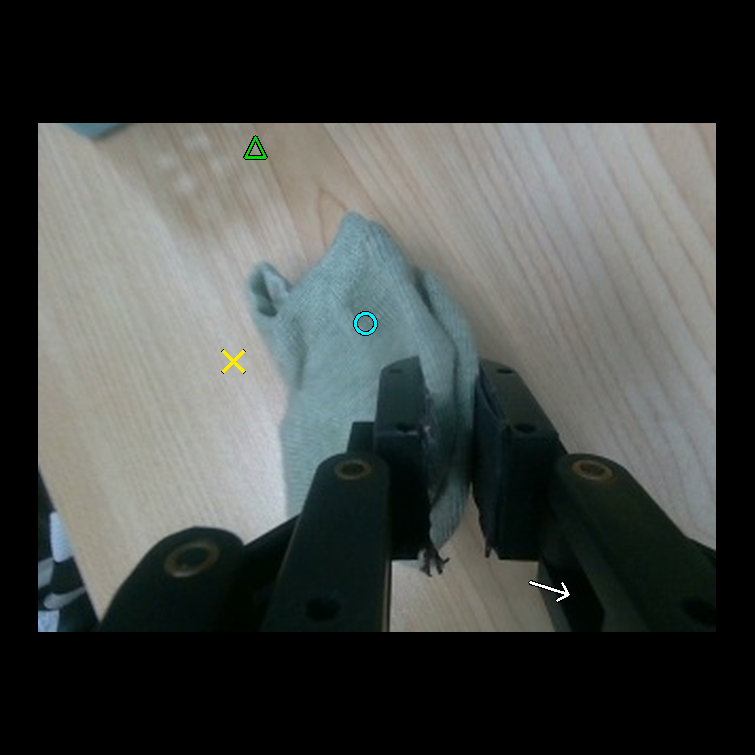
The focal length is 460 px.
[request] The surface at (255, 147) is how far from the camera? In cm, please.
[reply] 16
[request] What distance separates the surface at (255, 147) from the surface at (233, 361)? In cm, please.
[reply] 7
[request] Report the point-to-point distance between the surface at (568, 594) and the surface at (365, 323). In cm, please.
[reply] 8
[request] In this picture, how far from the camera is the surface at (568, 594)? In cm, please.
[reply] 7
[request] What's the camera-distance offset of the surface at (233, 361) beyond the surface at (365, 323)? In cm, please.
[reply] 3
